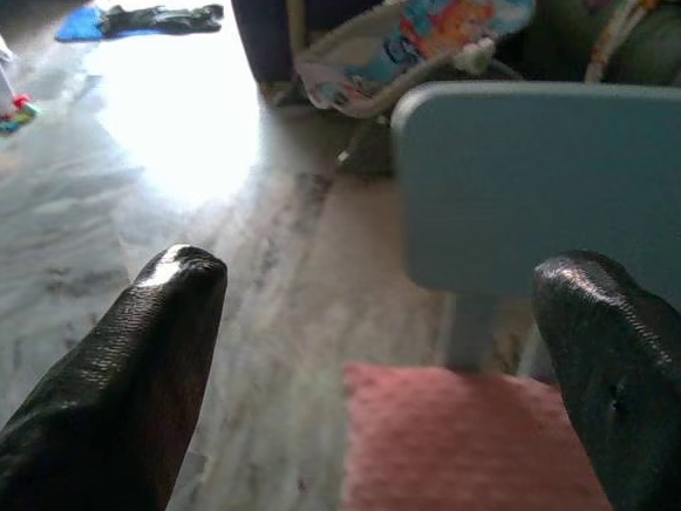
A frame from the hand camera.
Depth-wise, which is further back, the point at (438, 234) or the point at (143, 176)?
The point at (143, 176)

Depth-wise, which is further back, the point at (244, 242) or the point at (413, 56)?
The point at (413, 56)

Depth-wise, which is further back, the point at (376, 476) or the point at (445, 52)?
The point at (445, 52)

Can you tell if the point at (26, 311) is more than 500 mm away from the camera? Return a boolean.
True

